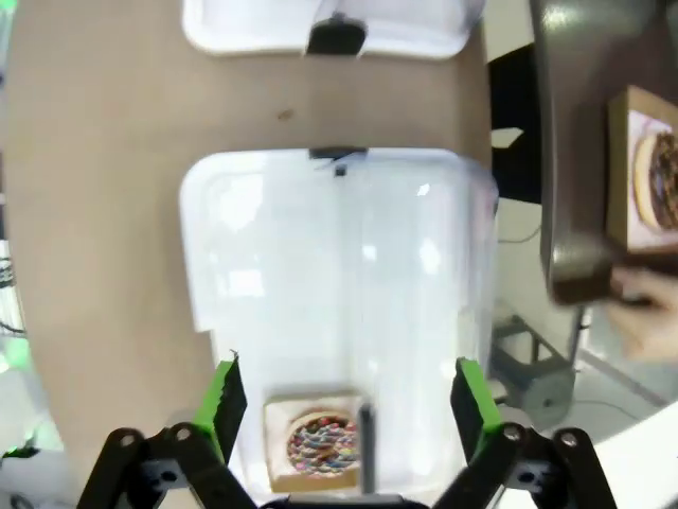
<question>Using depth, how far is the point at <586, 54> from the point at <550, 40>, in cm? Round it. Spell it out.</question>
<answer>Four centimetres.</answer>
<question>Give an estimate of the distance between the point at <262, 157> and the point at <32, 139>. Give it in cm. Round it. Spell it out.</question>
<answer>Twenty-nine centimetres.</answer>
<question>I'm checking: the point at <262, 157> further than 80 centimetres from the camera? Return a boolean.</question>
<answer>False</answer>
